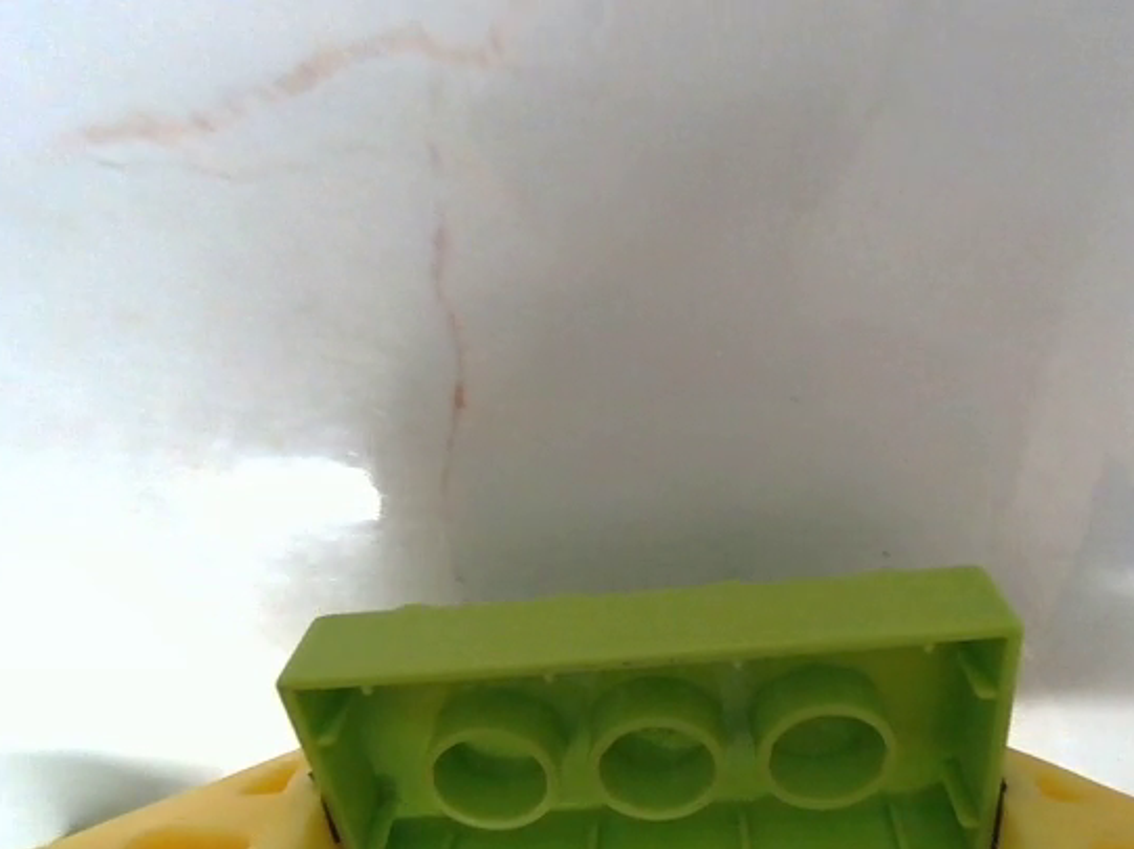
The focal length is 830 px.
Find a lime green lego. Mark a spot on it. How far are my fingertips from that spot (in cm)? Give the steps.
Where the fingertips would meet: at (663, 795), depth ≈ 9.4 cm
Lime green lego: at (736, 736), depth ≈ 8.4 cm
Forward = object depth - fingertip depth = 8.4 - 9.4 = -1.0 cm
Right of the fingertips ≈ 0.7 cm
Down from the fingertips ≈ -1.0 cm
Straight-line distance = √(forward² + right² + down²) = √((-1.0)² + 0.7² + (-1.0)²) = 1.6 cm
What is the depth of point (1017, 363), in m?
0.087
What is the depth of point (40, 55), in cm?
7.8
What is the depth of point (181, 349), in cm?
9.0
